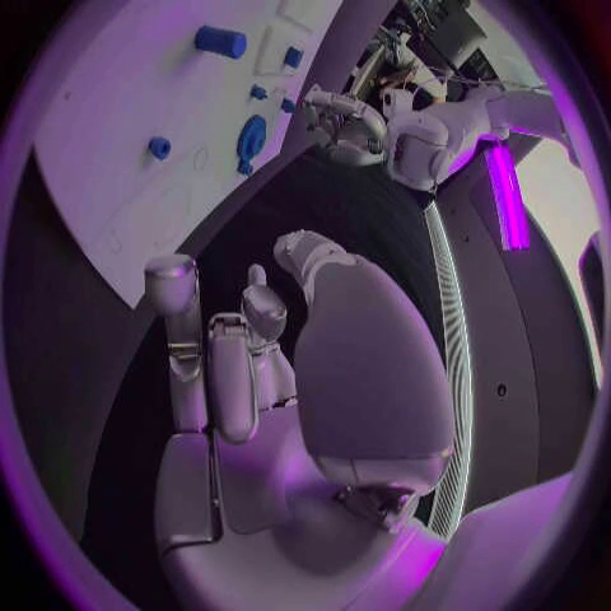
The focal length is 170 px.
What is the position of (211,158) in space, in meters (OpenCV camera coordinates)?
(-0.113, -0.149, 0.170)

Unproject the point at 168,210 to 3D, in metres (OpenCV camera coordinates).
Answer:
(-0.150, -0.086, 0.149)

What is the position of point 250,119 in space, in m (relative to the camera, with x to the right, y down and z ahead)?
(-0.073, -0.213, 0.183)

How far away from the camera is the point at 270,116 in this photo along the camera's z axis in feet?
0.729

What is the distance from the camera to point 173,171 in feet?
0.411

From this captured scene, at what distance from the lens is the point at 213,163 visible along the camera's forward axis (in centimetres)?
17.9

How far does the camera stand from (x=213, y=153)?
0.546 feet

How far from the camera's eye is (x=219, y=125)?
0.144 m

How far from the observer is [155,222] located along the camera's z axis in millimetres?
138

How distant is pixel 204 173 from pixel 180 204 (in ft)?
0.148

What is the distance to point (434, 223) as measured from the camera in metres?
1.675

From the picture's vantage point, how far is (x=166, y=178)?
0.398 ft

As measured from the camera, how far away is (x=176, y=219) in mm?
171
